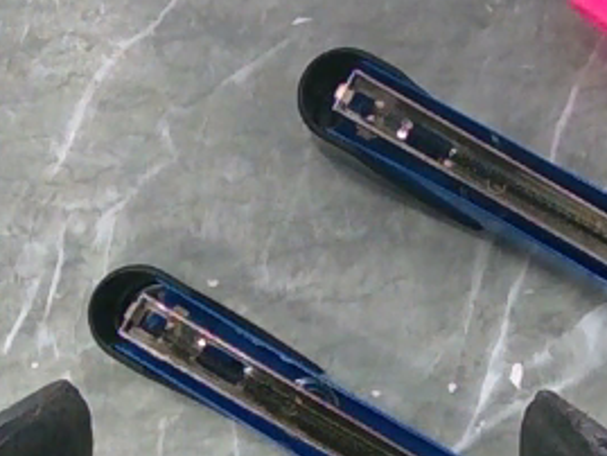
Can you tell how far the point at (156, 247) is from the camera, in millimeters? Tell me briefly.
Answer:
Depth: 296 millimeters.
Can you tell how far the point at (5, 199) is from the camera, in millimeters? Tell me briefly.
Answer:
Depth: 298 millimeters.
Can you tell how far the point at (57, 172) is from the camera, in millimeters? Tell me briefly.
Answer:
Depth: 299 millimeters.
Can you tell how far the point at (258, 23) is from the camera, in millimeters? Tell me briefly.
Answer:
Depth: 302 millimeters.
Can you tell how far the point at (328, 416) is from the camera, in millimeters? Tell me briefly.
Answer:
Depth: 273 millimeters.
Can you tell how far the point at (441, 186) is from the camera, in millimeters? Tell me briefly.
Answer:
Depth: 273 millimeters.
